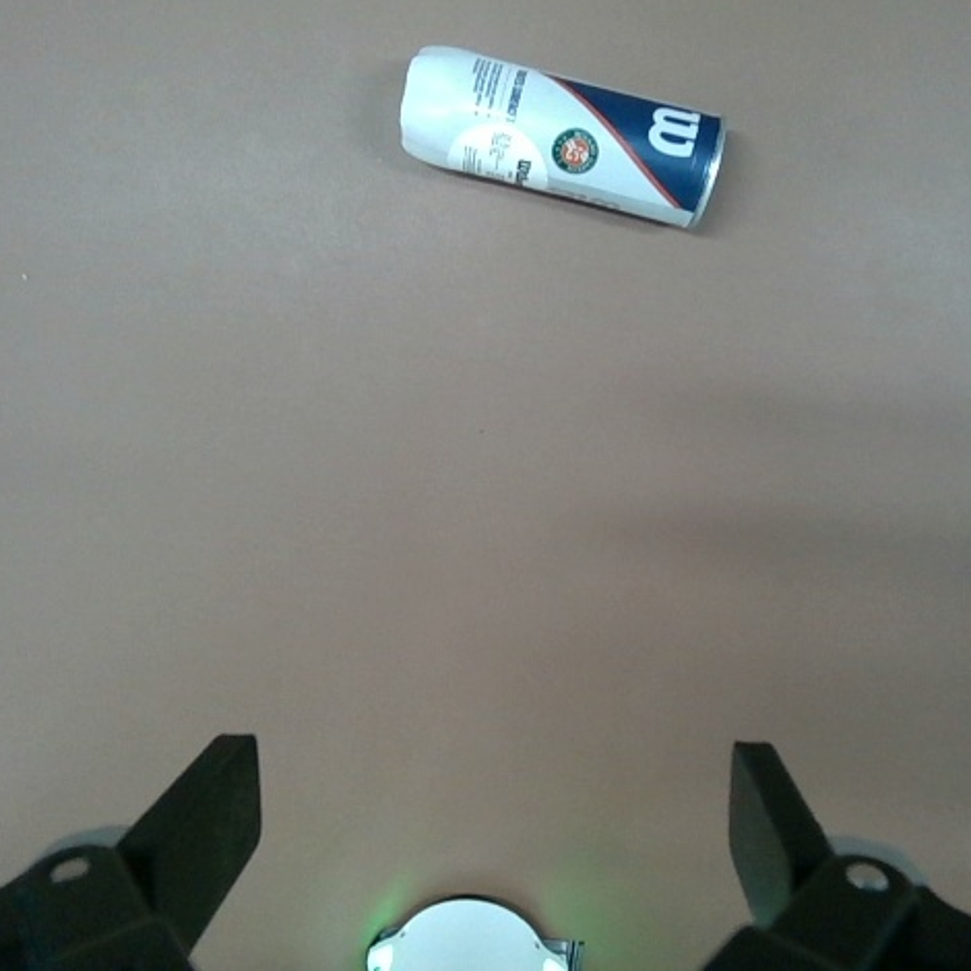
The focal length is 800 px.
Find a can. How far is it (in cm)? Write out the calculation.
Position in the image: (480, 114)
Edge pixels: (404, 96), (715, 174)
Span in the image = √((715 - 404)² + (174 - 96)²) = 321 px
Physical span ≈ 20.9 cm
Distance = focal length · physical span / span in the image = 800 · 20.9 / 321 = 52.1 cm
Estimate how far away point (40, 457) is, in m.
0.641
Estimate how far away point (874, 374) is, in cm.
62.5
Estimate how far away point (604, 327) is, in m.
0.617
